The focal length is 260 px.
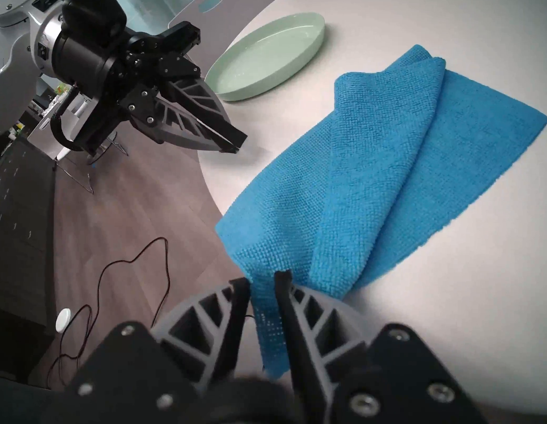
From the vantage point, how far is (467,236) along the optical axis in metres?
0.13

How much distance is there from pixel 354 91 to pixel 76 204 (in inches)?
123.39

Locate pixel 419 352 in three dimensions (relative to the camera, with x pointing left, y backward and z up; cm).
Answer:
(-4.0, -6.5, -3.8)

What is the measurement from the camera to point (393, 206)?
0.510ft

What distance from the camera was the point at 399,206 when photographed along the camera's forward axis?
15.4 cm

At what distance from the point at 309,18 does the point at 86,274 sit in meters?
2.08

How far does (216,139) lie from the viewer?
0.20 metres

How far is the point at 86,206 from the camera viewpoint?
2290 mm

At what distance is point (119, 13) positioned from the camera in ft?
0.48

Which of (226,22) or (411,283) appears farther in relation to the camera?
(226,22)

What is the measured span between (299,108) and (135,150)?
2638mm

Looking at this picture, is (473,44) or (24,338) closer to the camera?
(473,44)

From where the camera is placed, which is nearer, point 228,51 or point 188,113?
point 188,113

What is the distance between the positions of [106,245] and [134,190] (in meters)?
0.49

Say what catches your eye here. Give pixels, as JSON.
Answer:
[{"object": "black cable", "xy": [99, 293]}]

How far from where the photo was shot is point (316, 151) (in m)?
0.19

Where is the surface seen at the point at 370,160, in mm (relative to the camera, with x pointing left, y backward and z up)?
(-62, -163, 33)

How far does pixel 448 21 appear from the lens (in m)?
0.23
